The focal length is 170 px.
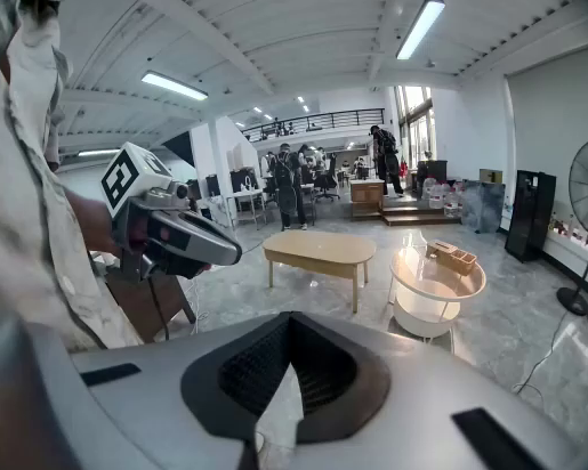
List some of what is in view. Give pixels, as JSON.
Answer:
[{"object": "wooden box", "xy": [451, 257]}]

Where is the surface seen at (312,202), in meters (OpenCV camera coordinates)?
(0.376, -0.668, 3.486)

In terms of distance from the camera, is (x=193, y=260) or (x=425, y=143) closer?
(x=193, y=260)

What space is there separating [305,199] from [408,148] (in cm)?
579.1

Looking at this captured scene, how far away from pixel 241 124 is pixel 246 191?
153.30 inches

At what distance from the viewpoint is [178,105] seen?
2.813 metres

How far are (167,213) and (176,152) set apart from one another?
6.654 m

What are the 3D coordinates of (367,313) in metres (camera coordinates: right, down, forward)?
(0.593, 0.637, 1.279)

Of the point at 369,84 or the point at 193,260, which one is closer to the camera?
the point at 193,260

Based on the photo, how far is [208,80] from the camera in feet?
7.413

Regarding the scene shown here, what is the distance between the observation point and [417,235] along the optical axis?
243.3 cm

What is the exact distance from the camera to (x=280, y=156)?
9.305ft

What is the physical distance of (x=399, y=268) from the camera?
1184 millimetres

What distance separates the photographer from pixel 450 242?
204.8 cm

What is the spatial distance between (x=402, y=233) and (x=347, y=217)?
136.6cm

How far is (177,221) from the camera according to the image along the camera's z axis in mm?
165

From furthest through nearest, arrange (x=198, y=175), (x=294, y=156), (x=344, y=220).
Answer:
(x=198, y=175)
(x=344, y=220)
(x=294, y=156)

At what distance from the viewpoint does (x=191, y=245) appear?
0.540 feet
